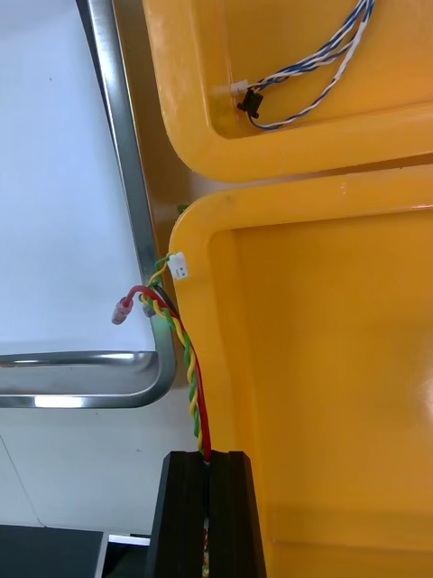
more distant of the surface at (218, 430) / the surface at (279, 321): the surface at (279, 321)
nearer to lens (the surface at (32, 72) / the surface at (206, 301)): the surface at (206, 301)
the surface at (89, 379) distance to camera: 9.3 inches
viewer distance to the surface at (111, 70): 6.2 inches
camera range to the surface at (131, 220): 7.1 inches
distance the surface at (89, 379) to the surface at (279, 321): 5.1 inches
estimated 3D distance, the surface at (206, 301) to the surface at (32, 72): 6.1 inches
